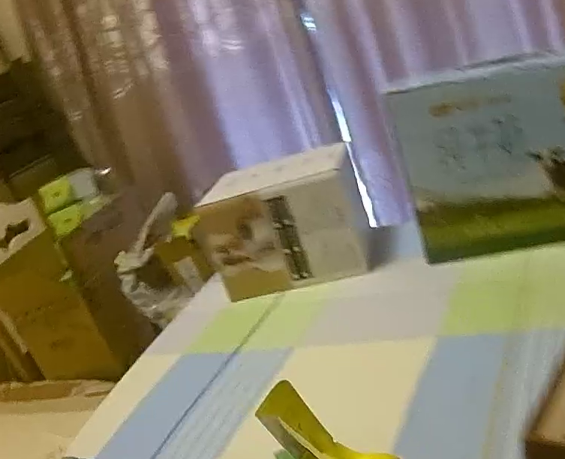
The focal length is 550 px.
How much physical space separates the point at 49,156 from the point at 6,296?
81.8 centimetres

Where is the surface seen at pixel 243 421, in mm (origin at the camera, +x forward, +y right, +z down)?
(467, -36, 164)

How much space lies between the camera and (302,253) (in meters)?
0.66

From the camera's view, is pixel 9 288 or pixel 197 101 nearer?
pixel 9 288

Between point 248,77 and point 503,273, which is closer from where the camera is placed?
point 503,273

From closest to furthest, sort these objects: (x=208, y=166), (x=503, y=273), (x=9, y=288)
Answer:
(x=503, y=273), (x=9, y=288), (x=208, y=166)

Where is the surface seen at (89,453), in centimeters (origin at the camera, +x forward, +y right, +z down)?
(49.9, -19.5, 21.0)

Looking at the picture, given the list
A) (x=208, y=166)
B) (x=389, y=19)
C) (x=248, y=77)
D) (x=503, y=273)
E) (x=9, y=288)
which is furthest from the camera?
(x=208, y=166)

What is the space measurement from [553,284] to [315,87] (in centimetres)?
118.9

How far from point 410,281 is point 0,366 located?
133.4 cm

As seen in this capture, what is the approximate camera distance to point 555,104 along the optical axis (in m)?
0.51

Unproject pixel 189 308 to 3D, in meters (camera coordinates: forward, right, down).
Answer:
(0.737, -0.124, 0.102)

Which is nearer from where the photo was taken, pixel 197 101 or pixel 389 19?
pixel 389 19

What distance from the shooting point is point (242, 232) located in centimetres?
66.2

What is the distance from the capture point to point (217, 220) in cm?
66.2

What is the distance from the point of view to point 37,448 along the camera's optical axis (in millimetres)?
1091

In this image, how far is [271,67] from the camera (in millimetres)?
1627

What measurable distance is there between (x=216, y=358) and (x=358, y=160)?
3.689 feet

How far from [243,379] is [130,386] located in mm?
151

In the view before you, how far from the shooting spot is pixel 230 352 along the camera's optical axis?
58.7cm

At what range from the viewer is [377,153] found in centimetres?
160.2

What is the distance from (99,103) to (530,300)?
1756 millimetres

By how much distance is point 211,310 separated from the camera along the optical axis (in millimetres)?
705
